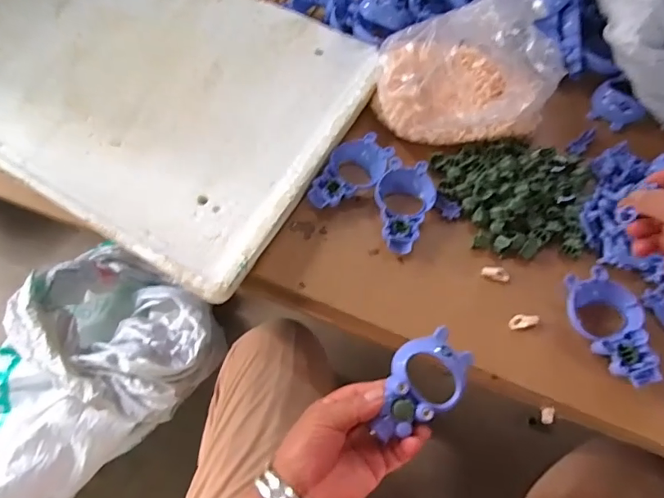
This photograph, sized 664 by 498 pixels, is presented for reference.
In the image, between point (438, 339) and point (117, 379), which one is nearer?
point (438, 339)

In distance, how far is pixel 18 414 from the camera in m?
0.720

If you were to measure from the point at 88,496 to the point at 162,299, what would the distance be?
345mm

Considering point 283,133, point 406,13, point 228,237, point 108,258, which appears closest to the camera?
point 228,237

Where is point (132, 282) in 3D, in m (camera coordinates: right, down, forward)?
(-0.425, 0.071, 0.927)

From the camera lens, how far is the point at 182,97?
0.547 meters

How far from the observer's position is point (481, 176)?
51.0 cm

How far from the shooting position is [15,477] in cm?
59.6

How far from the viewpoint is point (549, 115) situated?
0.569 metres

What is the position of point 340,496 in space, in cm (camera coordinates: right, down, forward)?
(0.4, 18.5, 35.3)

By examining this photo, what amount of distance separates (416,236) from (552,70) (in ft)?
0.694

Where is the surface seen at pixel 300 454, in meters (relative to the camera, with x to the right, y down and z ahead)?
(-0.026, 0.154, 0.348)

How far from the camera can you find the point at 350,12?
581 millimetres

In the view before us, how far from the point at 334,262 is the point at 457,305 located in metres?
0.127

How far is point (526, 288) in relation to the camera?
0.477 meters

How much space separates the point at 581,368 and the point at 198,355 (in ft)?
1.529

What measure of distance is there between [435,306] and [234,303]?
1.656 ft

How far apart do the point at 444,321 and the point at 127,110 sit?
1.448ft

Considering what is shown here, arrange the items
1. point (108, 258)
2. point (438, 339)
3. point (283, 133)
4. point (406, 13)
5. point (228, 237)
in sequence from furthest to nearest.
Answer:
point (108, 258), point (406, 13), point (283, 133), point (228, 237), point (438, 339)

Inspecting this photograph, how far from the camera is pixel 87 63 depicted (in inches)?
21.81

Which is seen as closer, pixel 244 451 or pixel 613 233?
pixel 244 451

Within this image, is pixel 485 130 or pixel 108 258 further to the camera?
pixel 108 258

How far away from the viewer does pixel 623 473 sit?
19.34 inches
